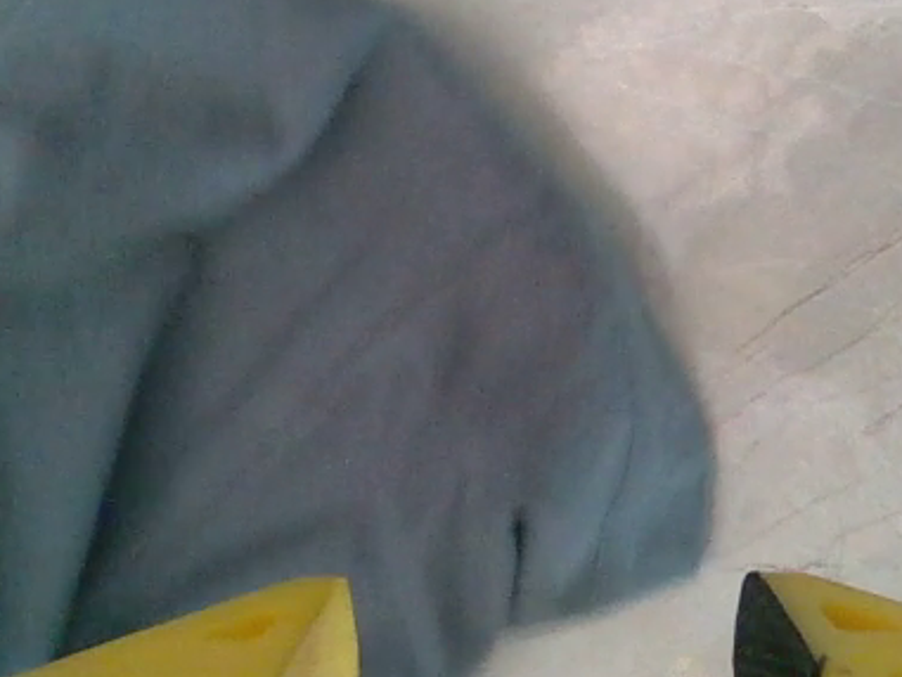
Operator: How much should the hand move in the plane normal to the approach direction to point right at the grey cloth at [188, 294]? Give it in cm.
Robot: left 8 cm, then down 3 cm
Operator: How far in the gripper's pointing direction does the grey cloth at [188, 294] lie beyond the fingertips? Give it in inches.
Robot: about 5 in
